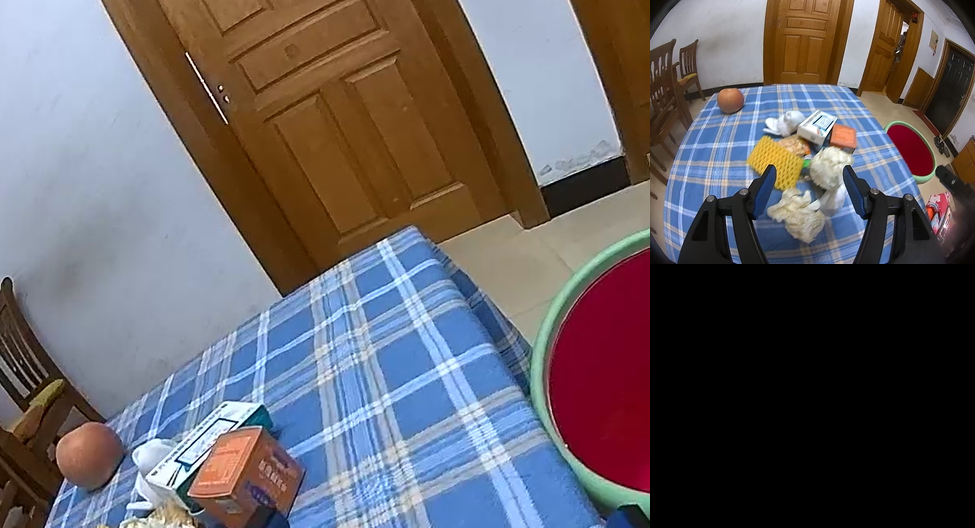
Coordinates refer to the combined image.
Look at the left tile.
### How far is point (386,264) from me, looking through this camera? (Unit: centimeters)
48.3

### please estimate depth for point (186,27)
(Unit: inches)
65.8

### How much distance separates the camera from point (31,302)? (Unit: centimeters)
181.5

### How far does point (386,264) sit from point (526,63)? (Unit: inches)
50.9

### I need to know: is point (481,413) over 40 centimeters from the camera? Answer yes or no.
no

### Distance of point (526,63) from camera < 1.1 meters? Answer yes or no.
no

